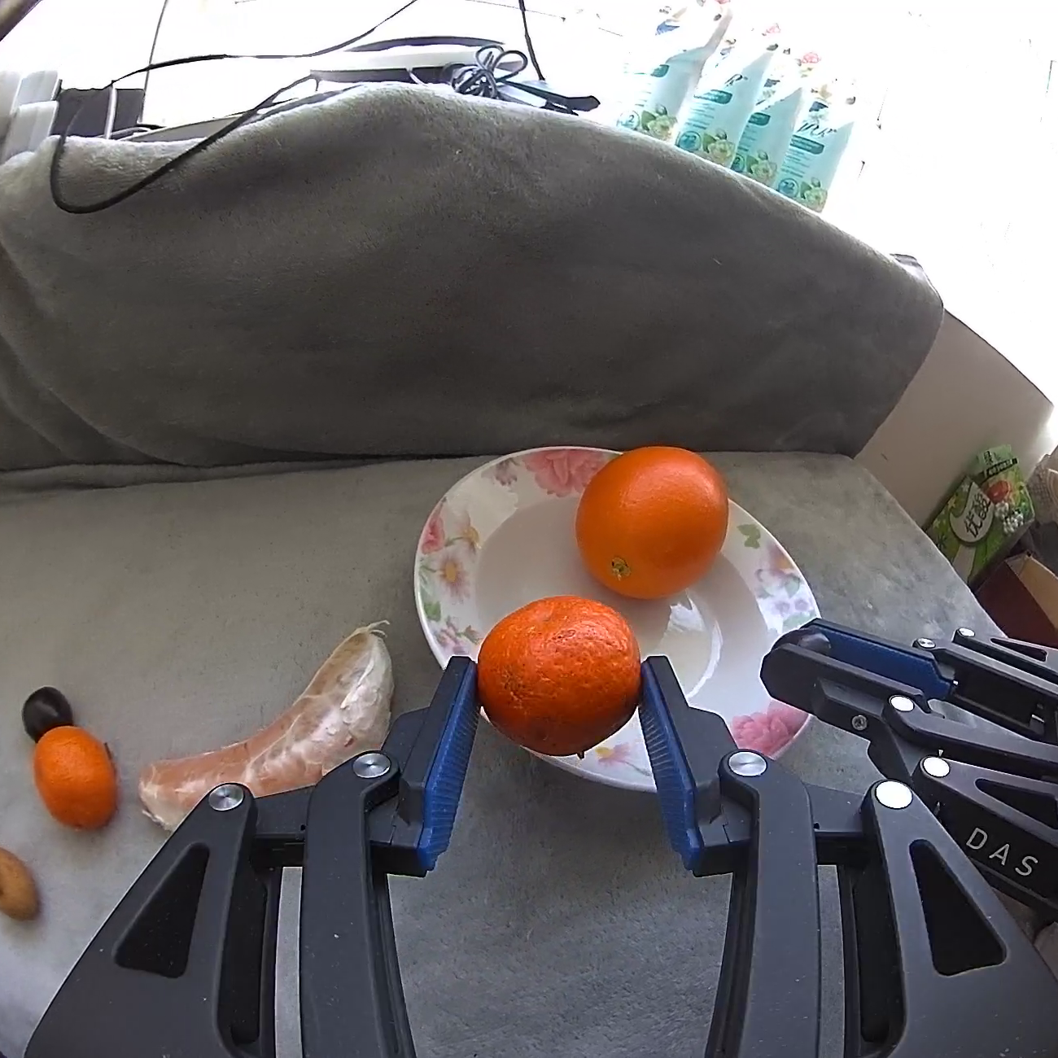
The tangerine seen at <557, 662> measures 4cm across.
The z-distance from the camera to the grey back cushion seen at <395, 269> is 18cm.
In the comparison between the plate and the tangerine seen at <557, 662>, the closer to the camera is the tangerine.
